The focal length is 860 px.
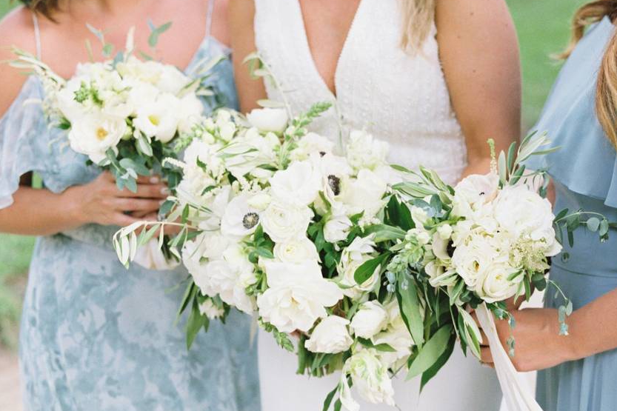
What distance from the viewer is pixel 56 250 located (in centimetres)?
277

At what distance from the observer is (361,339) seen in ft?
6.05

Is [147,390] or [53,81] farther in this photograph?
[147,390]

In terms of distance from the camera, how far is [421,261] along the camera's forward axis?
1742mm

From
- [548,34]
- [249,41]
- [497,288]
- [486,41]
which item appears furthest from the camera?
[548,34]

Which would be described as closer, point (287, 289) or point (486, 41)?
point (287, 289)

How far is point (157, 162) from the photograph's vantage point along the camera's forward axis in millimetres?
2335

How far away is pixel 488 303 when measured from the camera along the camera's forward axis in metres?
1.74

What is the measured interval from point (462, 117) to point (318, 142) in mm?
491

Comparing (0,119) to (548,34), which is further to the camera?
(548,34)

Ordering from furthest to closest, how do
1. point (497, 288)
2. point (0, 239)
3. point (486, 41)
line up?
point (0, 239), point (486, 41), point (497, 288)

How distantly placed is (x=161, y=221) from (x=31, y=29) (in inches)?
38.5

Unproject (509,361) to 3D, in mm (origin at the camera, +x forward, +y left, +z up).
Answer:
(1766, -411, -317)

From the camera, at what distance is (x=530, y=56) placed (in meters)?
9.16

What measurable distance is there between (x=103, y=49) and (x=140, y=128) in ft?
0.86

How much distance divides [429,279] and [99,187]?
3.68 feet

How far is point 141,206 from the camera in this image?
243 centimetres

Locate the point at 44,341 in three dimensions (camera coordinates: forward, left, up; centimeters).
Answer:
(274, 84, -43)

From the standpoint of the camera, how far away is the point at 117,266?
2.71 meters

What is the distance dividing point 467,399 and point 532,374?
271 centimetres

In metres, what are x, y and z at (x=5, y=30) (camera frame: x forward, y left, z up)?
(2.67, 0.94, 0.54)

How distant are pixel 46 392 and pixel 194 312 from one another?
0.78 m

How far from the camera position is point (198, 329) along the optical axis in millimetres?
2301
